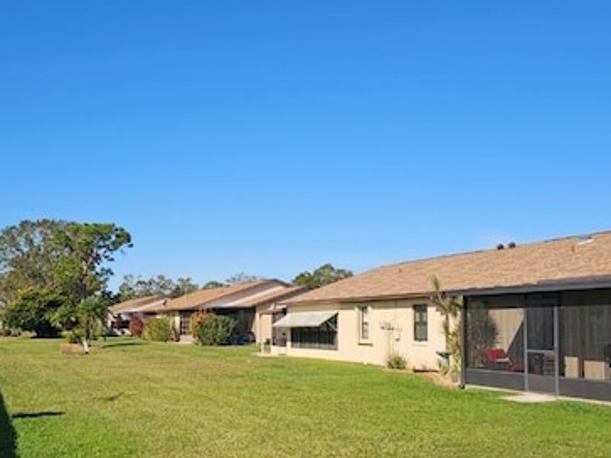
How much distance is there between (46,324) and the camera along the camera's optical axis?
5905cm

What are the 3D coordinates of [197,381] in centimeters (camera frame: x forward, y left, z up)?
(1981, 295, -419)

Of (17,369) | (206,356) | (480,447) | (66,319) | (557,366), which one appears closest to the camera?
(480,447)

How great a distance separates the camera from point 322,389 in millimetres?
17805

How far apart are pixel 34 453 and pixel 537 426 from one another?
7.90 meters

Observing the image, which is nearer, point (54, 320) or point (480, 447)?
point (480, 447)

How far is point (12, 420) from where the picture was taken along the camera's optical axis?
11309mm

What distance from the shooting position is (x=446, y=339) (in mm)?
20875

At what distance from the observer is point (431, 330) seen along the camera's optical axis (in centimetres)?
2449

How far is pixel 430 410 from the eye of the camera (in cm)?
1412

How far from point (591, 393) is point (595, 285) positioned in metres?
2.36

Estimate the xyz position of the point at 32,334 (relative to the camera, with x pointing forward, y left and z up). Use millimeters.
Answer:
(65000, 25059, -9651)

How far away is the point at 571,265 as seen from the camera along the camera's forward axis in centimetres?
1999

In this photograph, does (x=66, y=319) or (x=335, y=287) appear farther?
(x=66, y=319)

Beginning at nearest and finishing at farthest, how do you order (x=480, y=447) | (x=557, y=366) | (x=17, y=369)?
(x=480, y=447) → (x=557, y=366) → (x=17, y=369)

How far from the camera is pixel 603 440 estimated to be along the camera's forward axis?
35.6 feet

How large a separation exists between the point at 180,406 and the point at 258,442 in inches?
171

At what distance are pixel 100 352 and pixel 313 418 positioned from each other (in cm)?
2517

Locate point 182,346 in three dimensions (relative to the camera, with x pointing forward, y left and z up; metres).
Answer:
(44.39, 7.55, -7.21)

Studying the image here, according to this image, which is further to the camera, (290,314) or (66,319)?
(66,319)

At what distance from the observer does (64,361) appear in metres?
28.3

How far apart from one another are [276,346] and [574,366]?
71.1ft

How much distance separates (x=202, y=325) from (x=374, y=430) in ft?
113
